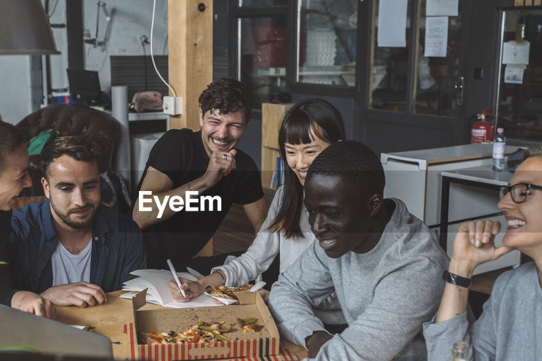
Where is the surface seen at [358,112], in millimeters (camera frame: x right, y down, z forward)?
(788, -614, 6468)

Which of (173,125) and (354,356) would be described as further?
(173,125)

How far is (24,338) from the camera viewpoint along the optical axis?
1324mm

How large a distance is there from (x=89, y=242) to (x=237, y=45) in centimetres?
576

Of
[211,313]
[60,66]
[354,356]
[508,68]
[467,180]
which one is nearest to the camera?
[354,356]

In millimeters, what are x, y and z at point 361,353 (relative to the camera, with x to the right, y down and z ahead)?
(198, 380, 1559)

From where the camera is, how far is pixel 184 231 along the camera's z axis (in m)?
3.20

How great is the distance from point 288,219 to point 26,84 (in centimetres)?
609

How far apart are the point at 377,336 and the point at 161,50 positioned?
738 cm

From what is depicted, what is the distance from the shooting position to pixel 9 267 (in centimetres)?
233

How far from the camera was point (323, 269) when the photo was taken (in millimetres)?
2004

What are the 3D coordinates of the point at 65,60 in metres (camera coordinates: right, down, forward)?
(-2.33, -1.35, 8.02)

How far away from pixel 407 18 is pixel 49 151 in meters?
4.10

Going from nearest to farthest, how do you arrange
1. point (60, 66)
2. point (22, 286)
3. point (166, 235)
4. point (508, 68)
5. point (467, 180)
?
point (22, 286) < point (166, 235) < point (467, 180) < point (508, 68) < point (60, 66)

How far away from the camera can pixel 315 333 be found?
1.76 metres

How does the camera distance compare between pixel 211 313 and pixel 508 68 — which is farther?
pixel 508 68

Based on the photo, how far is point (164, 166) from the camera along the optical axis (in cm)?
307

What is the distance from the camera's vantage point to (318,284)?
202 centimetres

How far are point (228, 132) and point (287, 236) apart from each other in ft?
2.11

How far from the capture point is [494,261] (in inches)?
189

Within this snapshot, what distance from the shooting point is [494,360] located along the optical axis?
168 cm

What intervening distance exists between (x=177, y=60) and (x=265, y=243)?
3.81 ft

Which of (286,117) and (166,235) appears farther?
(166,235)
